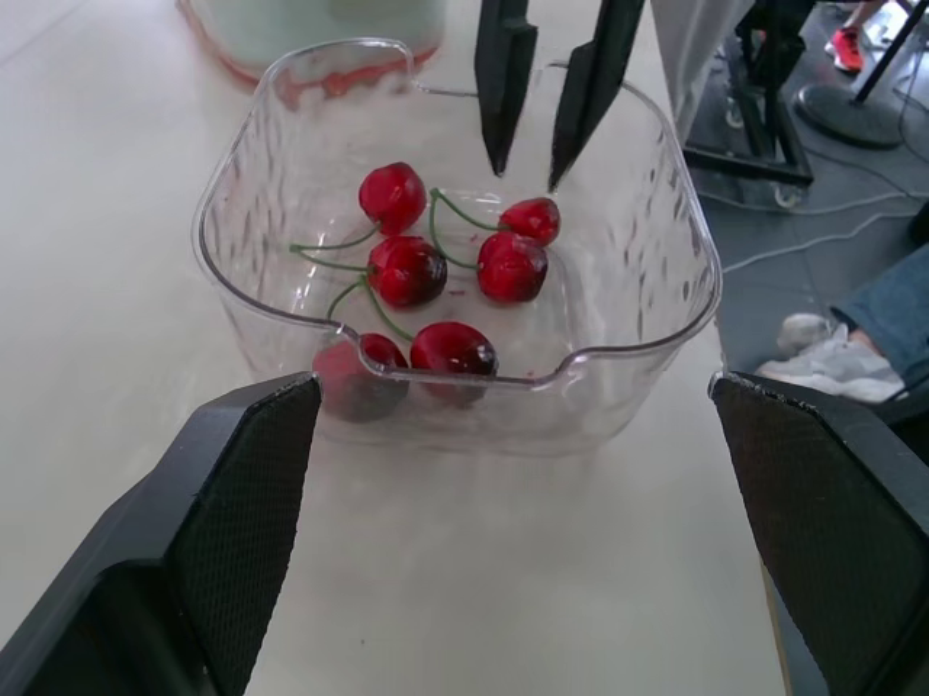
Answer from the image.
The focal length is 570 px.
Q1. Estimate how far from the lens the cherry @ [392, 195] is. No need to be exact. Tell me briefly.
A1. Roughly 24 cm.

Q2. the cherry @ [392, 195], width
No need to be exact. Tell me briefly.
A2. roughly 3 cm

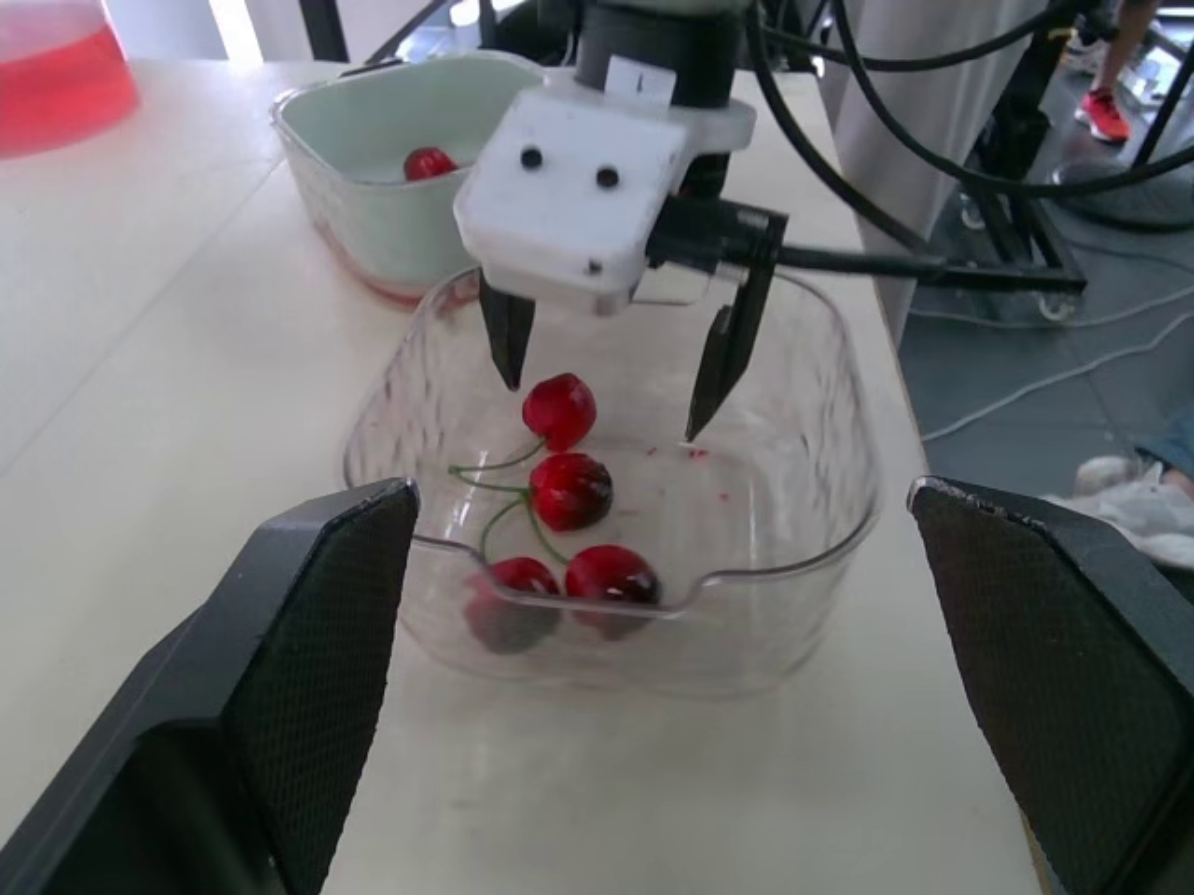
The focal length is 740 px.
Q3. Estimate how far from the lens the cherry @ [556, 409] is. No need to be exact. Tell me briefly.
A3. Roughly 29 cm.

